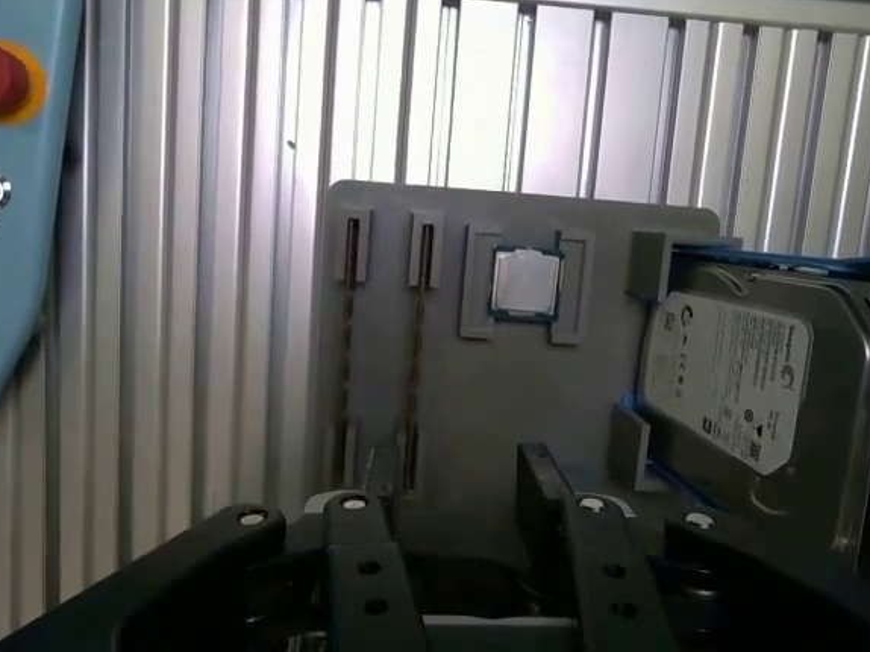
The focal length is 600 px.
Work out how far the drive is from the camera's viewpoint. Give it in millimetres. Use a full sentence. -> The picture puts the drive at a depth of 230 millimetres.
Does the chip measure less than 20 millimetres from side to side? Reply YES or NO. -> NO
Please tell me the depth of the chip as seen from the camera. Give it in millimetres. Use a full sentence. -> Relative to the camera, the chip sits at a depth of 301 millimetres.
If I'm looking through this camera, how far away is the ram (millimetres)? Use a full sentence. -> The depth of the ram is 312 millimetres.
